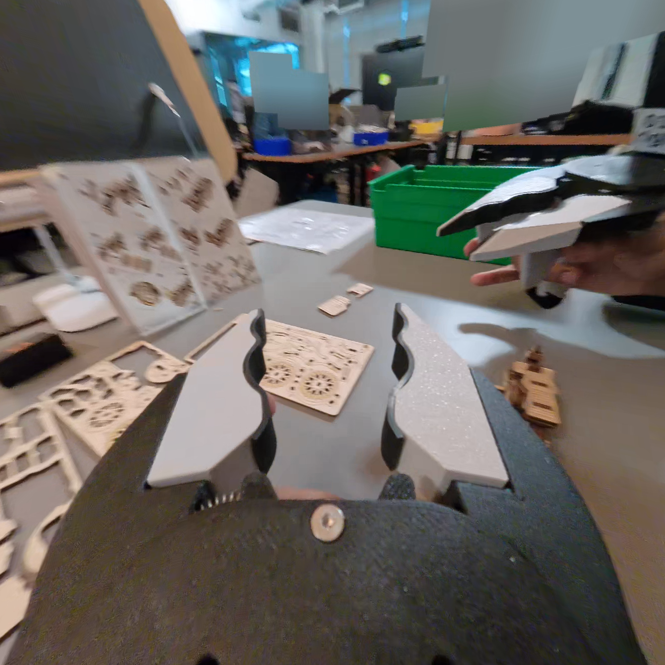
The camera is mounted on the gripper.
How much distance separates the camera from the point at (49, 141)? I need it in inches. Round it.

10 in

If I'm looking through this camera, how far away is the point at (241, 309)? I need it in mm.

350 mm

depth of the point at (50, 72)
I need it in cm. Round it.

27 cm

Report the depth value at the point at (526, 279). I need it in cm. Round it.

21 cm

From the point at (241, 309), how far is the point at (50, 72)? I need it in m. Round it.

0.28 m

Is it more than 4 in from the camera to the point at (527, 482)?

no

